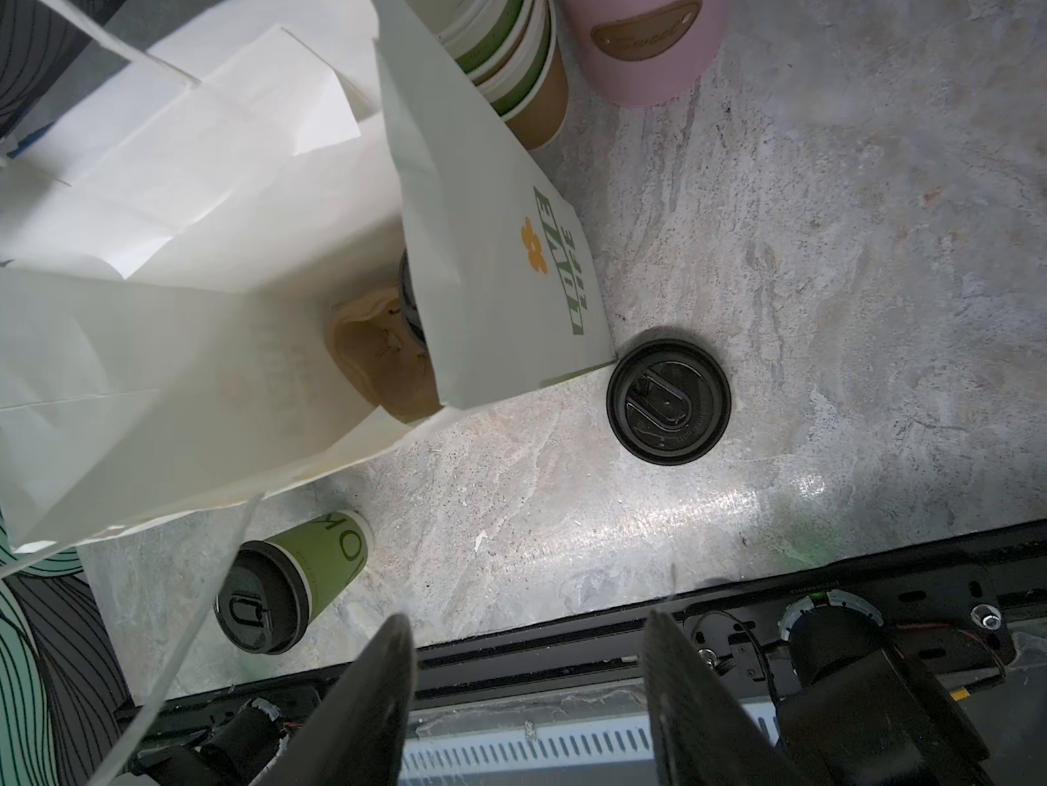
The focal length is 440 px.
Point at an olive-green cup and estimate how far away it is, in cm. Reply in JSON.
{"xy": [326, 562], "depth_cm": 38.8}
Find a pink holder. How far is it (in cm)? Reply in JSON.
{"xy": [641, 54], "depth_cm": 25.8}
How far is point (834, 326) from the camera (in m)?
0.31
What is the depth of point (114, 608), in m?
0.61
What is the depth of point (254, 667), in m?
0.54
